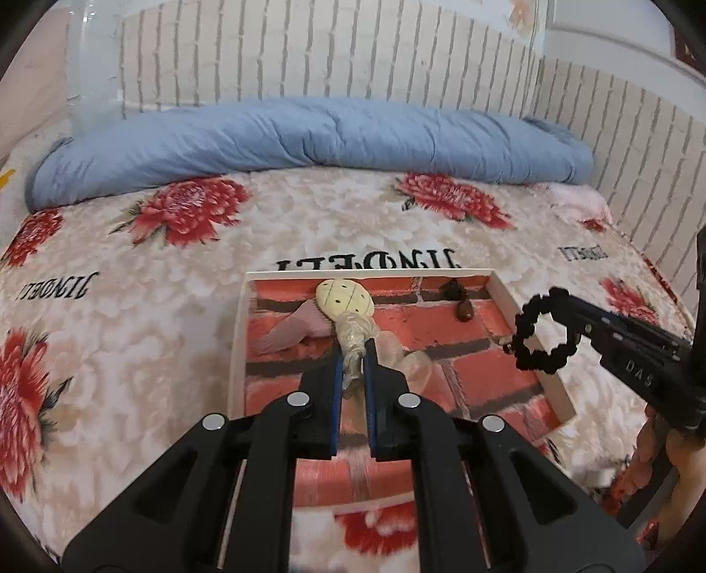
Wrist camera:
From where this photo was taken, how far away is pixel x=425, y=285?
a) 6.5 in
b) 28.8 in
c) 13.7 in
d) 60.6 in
c)
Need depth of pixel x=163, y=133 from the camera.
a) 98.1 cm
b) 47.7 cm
b)
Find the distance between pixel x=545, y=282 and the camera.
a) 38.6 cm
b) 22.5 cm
a)
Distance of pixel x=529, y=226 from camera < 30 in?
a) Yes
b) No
a)
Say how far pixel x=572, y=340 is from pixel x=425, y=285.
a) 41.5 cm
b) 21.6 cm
b)
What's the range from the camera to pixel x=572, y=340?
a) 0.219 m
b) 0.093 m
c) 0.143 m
c)
